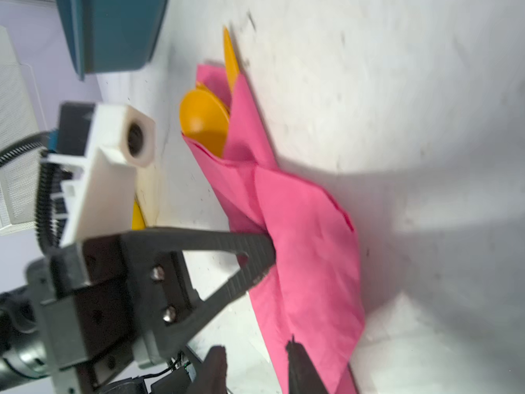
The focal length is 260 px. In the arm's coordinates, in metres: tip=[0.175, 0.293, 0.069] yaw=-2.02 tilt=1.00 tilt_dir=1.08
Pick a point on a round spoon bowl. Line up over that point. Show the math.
Round spoon bowl: at (204, 122)
Going straight down, the gripper lands at: (328, 308)
Offset right in the image ≈ -0.100 m
Offset up in the image ≈ 0.062 m
Image right, in the arm's axes = (cos(yaw), sin(yaw)) = (cos(-2.02), sin(-2.02)) = (-0.434, -0.901)
Image up, in the arm's axes = (-sin(yaw), cos(yaw)) = (0.901, -0.434)
Move = offset right * image right + offset up * image up = -0.100 * (-0.434, -0.901) + 0.062 * (0.901, -0.434) = (0.099, 0.063) m
New position = tip + move = (0.175, 0.293) + (0.099, 0.063) = (0.274, 0.356) m
Distance to move = sqrt(0.099^2 + 0.063^2) = 0.117 m
Lined up before the move (within 0.02 m)? 0.117 >= 0.02, so no
